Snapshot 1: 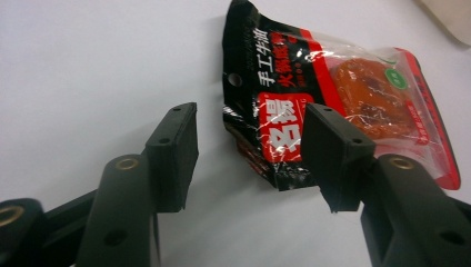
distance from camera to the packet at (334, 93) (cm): 14.3
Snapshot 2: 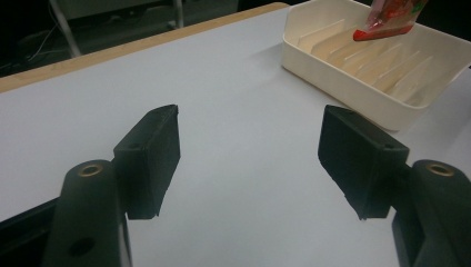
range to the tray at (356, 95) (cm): 32.6
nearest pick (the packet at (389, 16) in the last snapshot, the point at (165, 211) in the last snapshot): point at (165, 211) in the last snapshot
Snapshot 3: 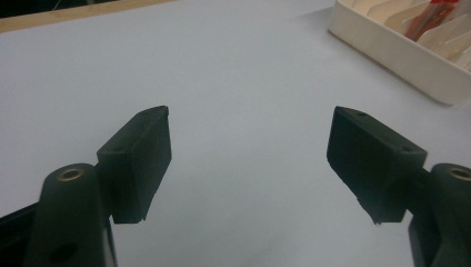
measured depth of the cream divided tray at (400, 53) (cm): 31.3
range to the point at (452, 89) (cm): 28.8
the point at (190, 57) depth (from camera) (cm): 31.0
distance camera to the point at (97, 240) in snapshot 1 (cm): 4.9
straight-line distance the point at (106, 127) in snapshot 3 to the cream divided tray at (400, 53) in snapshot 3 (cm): 36.2
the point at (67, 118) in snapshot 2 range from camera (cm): 30.3
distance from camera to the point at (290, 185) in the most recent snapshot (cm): 21.3
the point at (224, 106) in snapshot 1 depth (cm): 12.4
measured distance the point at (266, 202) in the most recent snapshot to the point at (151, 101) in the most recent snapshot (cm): 15.5
